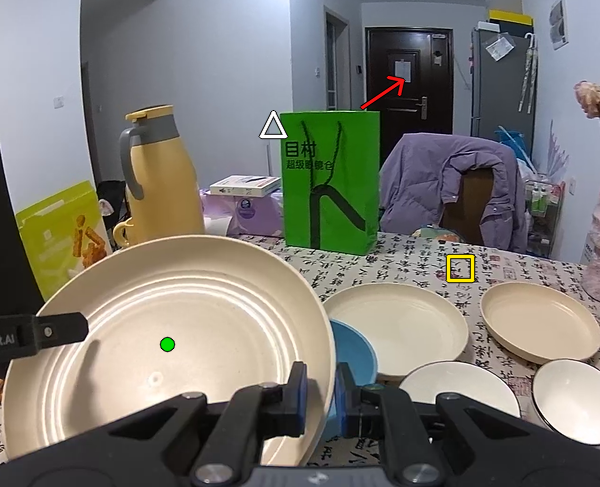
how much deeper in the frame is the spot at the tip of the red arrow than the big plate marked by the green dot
4.26m
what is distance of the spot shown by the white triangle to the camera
2.99m
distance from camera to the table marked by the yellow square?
0.62m
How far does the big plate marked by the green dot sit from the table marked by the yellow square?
0.58m
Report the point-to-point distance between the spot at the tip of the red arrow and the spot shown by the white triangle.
2.54m
